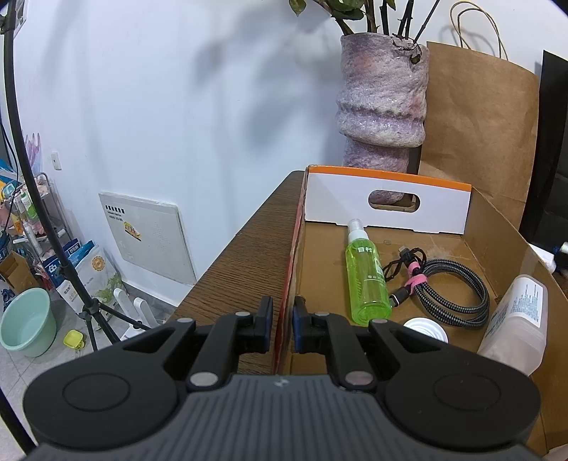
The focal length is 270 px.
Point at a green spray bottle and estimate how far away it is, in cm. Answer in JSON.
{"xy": [367, 287], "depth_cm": 20.0}
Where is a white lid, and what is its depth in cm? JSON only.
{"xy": [355, 226], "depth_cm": 28.3}
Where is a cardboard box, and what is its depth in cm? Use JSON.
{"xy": [474, 235], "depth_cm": 27.6}
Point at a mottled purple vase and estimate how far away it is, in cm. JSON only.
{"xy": [381, 98], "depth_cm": 27.5}
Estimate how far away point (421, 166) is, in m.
0.370
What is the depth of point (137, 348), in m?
0.070
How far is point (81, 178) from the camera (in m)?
0.829
